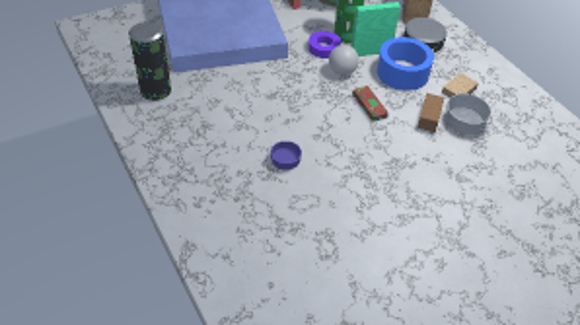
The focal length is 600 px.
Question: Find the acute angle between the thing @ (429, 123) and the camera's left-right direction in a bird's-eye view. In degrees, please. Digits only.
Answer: 71

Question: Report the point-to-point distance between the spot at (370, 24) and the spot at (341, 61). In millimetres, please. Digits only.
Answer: 100

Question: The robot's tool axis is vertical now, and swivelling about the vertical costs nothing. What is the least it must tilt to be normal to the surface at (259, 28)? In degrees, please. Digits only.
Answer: 0

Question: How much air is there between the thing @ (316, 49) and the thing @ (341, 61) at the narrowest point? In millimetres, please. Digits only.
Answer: 19

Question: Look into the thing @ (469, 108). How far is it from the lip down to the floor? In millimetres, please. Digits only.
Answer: 29

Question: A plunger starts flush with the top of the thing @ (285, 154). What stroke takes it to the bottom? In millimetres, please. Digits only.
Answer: 13

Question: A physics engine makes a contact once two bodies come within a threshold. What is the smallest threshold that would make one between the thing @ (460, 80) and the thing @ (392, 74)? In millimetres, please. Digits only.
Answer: 35

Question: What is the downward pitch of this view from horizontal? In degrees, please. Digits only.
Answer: 48

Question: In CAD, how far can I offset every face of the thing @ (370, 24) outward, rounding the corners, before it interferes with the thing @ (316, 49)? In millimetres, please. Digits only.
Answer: 20

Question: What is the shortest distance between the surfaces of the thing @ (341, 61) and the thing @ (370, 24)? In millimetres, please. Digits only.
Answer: 22

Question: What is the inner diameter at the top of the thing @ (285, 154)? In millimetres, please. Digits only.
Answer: 47

